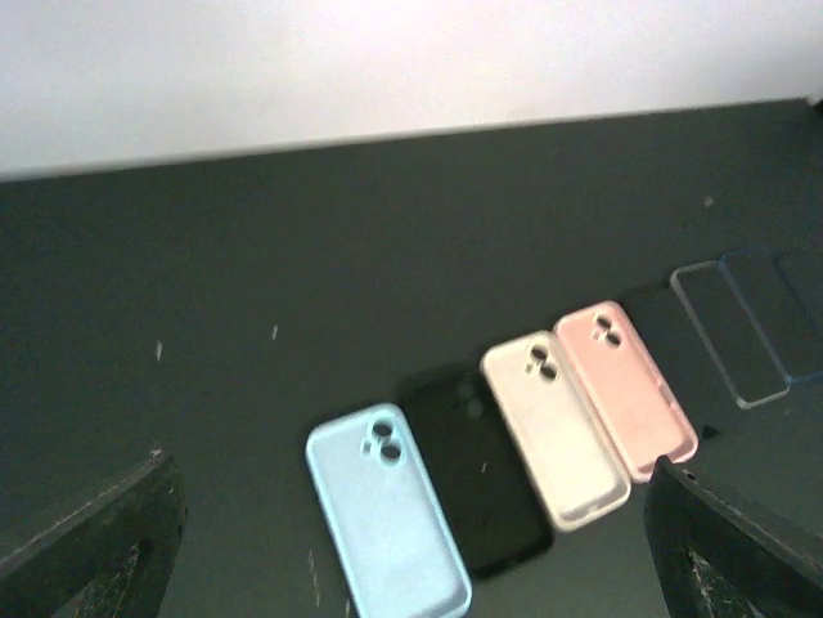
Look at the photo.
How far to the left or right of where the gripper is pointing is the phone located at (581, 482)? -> Right by 5.1 inches
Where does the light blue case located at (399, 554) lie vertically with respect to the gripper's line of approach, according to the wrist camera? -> Down by 9.1 inches
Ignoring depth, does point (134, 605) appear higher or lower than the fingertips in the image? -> Lower
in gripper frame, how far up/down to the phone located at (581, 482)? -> Down by 8.8 inches
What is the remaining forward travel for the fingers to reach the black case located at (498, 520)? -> 7.9 inches
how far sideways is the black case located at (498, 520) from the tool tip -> Right by 2.4 inches
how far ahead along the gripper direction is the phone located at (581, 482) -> 9.2 inches
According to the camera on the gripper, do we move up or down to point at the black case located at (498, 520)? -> Down
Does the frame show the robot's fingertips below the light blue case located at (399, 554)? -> No
